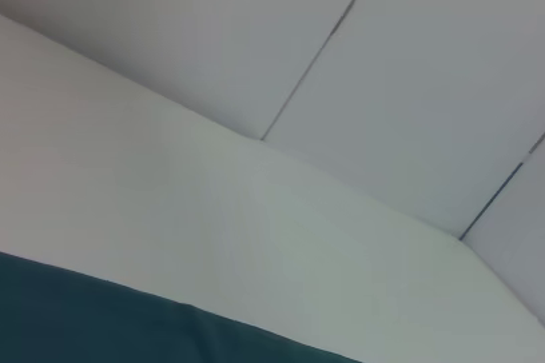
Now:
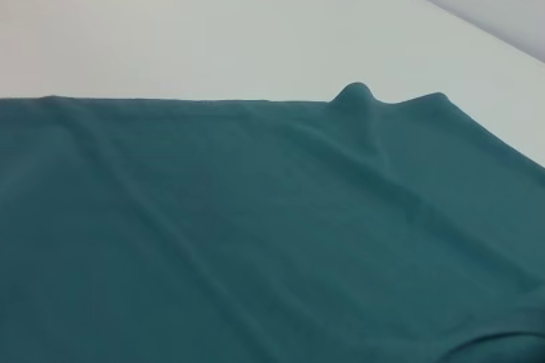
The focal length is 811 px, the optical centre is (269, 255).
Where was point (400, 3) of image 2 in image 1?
[490, 290]
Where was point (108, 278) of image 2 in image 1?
out of view
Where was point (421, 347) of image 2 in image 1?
out of view
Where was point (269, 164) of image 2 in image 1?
out of view
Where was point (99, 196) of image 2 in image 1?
out of view
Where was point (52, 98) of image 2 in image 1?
[190, 307]
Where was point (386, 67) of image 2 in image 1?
[472, 358]
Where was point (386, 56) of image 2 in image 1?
[473, 346]
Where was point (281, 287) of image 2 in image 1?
out of view
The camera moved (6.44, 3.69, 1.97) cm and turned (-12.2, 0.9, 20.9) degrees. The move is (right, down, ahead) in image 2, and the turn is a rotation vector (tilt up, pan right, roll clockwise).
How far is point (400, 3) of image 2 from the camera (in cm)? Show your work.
In image 1: (490, 290)
Lens distortion: small
Without the rotation = (490, 290) rotated by (12.2, -0.9, -20.9) degrees = (448, 39)
Parallax in x = 448 - 400 = 48 px
Pixels from centre = 448 - 269 = 179 px
Depth = (focal length * move right - pixels from centre * move ahead) / parallax = (811 * 6.44 - 179 * 1.97) / 48 = (5222.84 - 352.63) / 48 = 4870.21 / 48 = 101.5 cm
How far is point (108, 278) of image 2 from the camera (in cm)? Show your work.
In image 1: out of view, so can't triangulate
Depth ~ 34.5 cm
